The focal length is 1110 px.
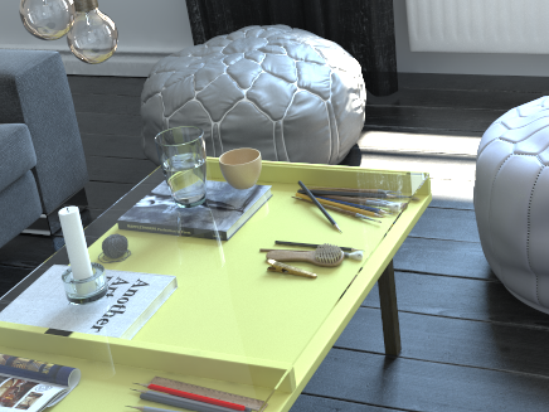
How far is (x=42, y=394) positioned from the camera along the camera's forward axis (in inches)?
456

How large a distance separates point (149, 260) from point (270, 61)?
29.6ft

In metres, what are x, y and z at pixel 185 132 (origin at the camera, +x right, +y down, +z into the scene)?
(-0.18, -0.15, 2.24)

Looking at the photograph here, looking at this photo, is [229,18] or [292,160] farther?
[229,18]

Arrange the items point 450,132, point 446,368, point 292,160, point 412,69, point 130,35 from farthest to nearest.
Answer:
point 130,35
point 412,69
point 450,132
point 292,160
point 446,368

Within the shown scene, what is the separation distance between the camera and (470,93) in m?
3.70

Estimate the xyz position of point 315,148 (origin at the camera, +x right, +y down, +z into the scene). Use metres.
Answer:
(0.12, -0.16, 3.12)

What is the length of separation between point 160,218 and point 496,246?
9870mm

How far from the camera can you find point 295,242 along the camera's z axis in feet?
37.9

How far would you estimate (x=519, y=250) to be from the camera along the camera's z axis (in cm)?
235

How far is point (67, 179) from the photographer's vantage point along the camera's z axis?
313cm

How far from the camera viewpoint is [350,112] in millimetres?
3182

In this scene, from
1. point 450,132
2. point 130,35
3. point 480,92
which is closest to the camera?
point 450,132

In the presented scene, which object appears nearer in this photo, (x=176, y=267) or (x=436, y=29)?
(x=436, y=29)

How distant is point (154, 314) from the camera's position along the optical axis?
38.5 feet

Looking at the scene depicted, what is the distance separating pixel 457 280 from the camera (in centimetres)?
262

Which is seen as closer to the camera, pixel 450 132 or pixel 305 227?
pixel 450 132

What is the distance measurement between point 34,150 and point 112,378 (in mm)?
8856

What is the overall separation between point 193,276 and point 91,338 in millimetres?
5269

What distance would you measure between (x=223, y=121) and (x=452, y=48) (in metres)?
1.07

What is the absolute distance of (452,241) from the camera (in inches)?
110

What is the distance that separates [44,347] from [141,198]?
2.11m

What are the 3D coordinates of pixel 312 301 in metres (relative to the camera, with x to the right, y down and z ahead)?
(0.39, 0.97, 11.24)
